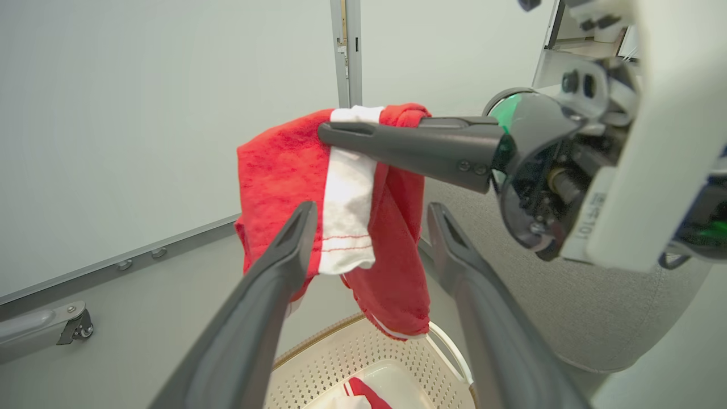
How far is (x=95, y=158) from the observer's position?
55.6 cm

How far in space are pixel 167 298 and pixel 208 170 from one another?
327mm

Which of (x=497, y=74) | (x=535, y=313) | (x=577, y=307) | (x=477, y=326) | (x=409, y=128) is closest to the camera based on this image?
(x=477, y=326)

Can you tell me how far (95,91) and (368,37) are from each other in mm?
634

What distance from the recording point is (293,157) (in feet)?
0.449

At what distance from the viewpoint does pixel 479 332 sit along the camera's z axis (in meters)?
0.066

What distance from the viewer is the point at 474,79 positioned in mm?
1060

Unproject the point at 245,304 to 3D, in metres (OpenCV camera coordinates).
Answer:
(-0.029, 0.026, 0.066)

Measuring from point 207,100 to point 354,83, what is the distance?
1.279 ft

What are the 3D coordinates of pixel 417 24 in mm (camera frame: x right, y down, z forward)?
(160, -514, 822)

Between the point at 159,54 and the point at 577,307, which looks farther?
the point at 159,54

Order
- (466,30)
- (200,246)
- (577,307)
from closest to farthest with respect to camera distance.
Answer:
(577,307), (200,246), (466,30)

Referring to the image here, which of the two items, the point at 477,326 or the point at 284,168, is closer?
the point at 477,326

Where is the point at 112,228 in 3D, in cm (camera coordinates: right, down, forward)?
(-59.7, 7.8, 63.4)

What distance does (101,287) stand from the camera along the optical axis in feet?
2.247

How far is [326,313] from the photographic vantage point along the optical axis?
62.1 centimetres

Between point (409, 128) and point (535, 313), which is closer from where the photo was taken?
point (409, 128)

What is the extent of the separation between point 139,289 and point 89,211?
22.7cm

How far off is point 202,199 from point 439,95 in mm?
842

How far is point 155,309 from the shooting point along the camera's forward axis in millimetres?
634

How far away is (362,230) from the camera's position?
0.127 m

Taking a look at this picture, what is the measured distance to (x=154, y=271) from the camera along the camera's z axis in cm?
72.8

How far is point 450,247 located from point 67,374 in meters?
0.831
